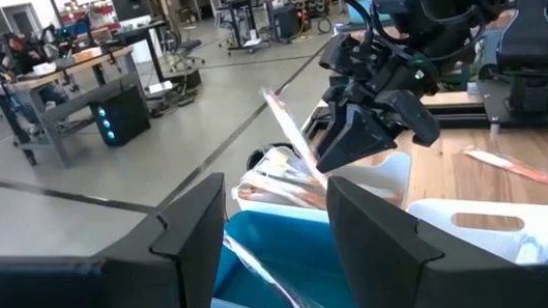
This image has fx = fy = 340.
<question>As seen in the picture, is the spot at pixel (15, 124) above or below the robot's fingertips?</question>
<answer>The spot at pixel (15, 124) appears above the robot's fingertips in the picture.</answer>
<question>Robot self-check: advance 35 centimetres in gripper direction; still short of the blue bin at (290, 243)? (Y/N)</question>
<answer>N</answer>
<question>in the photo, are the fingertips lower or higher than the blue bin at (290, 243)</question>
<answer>The fingertips are higher in the photo.</answer>
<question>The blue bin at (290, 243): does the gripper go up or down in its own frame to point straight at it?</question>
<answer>Move the gripper down.</answer>
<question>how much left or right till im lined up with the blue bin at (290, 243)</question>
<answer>Should be 3.9 centimetres to the right.</answer>
